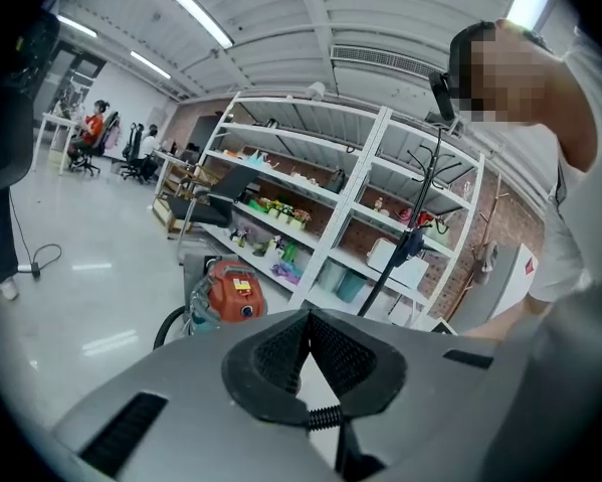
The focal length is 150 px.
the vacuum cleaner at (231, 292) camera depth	0.52 m
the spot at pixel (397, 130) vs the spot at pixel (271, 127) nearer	The spot at pixel (397, 130)
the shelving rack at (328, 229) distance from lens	1.20 m
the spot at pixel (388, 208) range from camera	1.62 m
